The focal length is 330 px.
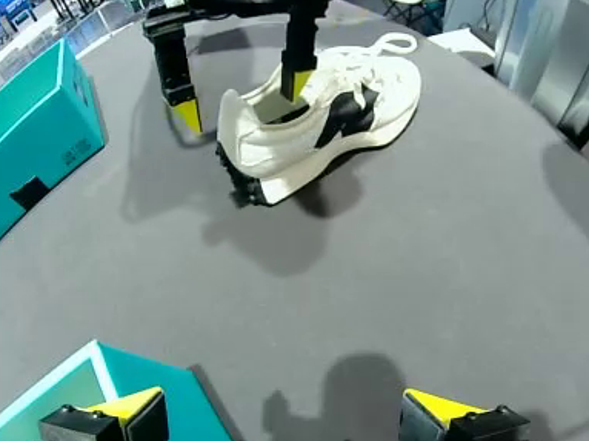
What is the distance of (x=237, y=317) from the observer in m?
0.293

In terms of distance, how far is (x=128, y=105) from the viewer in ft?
1.712

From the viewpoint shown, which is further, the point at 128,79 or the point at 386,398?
the point at 128,79

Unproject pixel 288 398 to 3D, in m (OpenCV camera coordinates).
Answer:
(-0.006, 0.151, 0.249)

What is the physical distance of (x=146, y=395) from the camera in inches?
3.64

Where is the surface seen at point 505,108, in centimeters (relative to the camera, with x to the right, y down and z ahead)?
(32.4, -19.3, 41.4)

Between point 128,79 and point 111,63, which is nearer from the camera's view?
point 128,79

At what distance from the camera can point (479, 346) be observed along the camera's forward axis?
0.820ft

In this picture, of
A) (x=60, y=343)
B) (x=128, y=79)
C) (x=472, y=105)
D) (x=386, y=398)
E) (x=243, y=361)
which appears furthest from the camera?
(x=128, y=79)

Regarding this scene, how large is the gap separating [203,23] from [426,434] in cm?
86.1

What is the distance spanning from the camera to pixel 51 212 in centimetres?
41.3

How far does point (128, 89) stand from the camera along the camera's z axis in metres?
0.556

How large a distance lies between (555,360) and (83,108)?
719mm

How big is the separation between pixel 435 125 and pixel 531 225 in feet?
0.588

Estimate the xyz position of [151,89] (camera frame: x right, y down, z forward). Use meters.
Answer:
(-0.262, -0.254, 0.534)

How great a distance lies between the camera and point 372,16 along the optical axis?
1.971ft

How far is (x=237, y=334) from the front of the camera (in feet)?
0.934

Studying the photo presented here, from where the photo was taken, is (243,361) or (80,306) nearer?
(243,361)

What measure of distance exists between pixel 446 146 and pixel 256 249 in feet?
0.879

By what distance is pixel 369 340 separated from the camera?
0.879 feet

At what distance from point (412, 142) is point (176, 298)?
33.1 cm

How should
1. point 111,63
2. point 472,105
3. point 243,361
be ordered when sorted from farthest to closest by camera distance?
point 111,63 → point 472,105 → point 243,361

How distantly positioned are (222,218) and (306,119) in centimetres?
14.1
